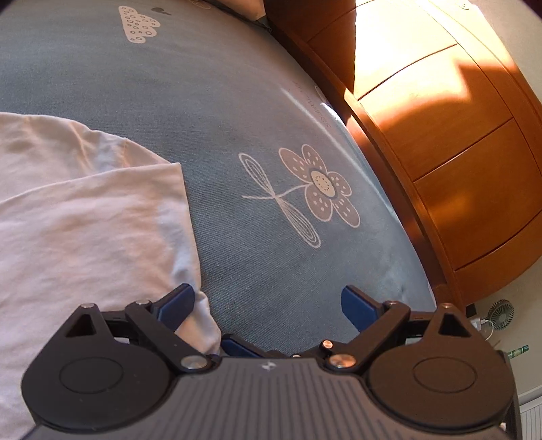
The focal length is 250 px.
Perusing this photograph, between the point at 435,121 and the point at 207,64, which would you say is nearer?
the point at 207,64

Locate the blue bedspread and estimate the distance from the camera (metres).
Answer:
[254, 101], 0.330 metres

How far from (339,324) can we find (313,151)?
26.5 centimetres

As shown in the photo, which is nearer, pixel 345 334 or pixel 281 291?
pixel 281 291

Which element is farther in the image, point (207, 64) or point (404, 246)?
point (404, 246)

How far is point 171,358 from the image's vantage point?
0.062 meters

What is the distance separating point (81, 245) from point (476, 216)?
0.713 meters

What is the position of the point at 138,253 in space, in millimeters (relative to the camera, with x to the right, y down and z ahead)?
(-75, 14, 132)

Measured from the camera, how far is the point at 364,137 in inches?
23.24

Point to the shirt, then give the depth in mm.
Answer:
(84, 220), 115 mm

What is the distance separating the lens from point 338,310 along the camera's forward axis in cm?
24.8

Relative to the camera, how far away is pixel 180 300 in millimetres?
116

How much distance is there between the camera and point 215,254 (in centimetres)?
17.8

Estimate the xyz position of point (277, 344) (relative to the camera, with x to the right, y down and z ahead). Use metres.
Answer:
(0.007, 0.089, 0.180)

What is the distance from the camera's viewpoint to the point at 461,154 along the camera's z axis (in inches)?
18.29

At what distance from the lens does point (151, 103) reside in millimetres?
194

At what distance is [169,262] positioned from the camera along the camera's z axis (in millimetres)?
143

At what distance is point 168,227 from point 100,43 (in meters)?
0.237

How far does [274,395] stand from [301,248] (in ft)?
0.676
